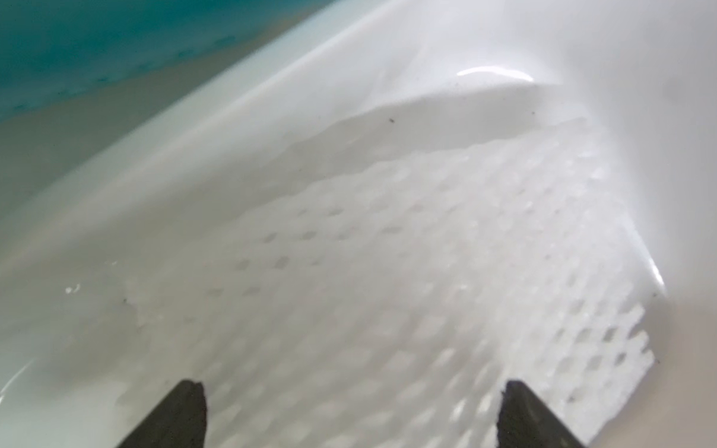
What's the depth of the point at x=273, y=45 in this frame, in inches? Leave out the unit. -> 2.5
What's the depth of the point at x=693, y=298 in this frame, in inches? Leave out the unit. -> 5.4
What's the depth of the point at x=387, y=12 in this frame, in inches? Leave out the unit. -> 2.5
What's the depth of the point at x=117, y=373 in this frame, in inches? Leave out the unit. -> 4.8
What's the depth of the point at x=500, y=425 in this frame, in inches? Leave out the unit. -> 4.0
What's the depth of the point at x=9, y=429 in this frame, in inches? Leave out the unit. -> 4.7
